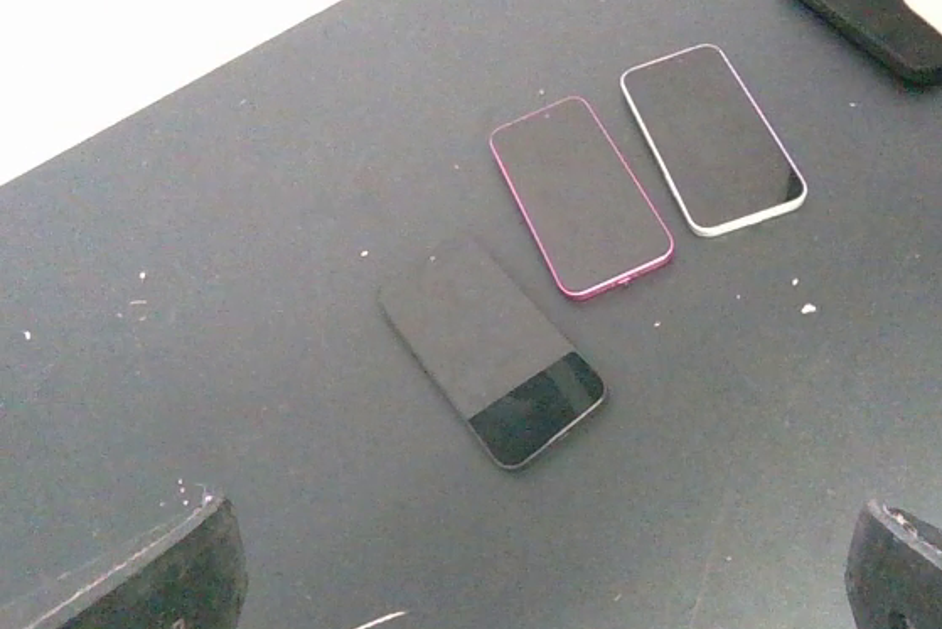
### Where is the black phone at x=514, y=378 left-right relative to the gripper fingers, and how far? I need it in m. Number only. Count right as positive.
-0.018

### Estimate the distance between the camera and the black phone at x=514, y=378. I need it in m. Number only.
0.358

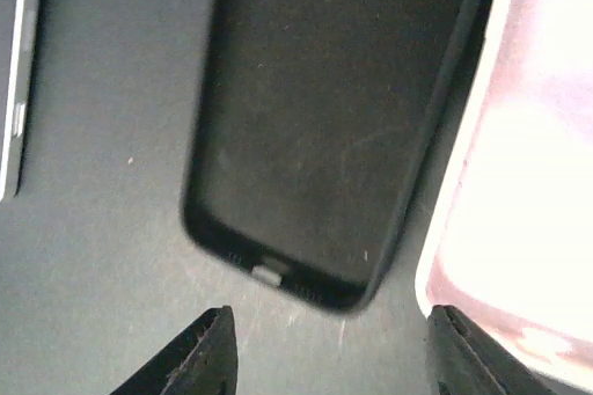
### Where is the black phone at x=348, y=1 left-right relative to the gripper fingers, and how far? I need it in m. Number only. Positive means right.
+0.004

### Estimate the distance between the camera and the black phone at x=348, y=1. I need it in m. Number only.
0.130

